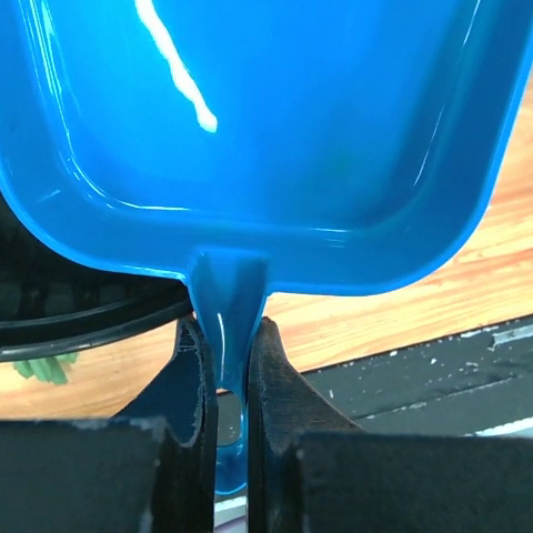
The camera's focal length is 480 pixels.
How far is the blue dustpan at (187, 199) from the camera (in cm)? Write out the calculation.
Physical size ~ 11.3 cm
Endpoints: (8, 199), (488, 199)
Apparent size = 488 - 8 = 480 px
Depth = focal length * physical size / apparent size = 480 * 11.3 / 480 = 11.3 cm
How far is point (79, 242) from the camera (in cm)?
12.3
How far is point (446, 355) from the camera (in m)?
0.47
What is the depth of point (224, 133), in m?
0.12
